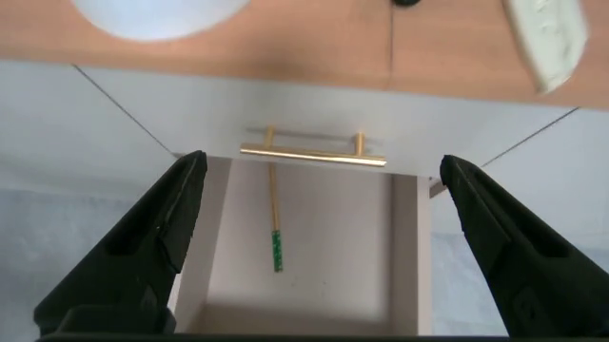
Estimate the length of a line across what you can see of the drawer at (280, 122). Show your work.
Real size: about 41.1 cm
Edge pixels: (124, 108), (514, 143)
Size in pixels = sqrt((514 - 124)^2 + (143 - 108)^2) = 392 px
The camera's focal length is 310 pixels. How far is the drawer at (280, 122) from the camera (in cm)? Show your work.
Depth = focal length * real size / size in pixels = 310 * 41.1 / 392 = 32.5 cm
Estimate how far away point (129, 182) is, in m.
0.591
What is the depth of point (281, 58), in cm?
22.0
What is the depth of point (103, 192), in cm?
68.4
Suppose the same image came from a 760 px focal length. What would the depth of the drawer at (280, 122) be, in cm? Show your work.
Depth = focal length * real size / size in pixels = 760 * 41.1 / 392 = 79.7 cm
